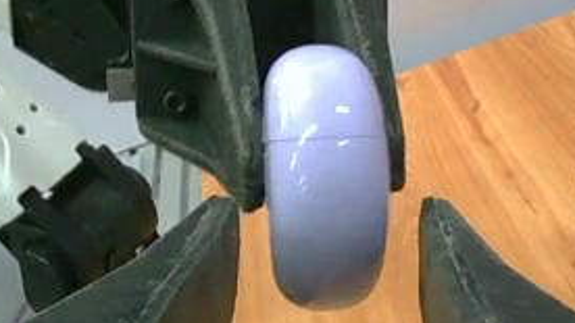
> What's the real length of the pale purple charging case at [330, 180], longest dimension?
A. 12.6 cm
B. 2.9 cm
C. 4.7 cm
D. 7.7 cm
C.
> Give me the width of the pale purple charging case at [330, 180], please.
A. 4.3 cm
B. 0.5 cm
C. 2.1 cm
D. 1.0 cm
C.
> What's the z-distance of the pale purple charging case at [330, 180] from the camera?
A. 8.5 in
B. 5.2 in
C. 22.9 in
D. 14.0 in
B.
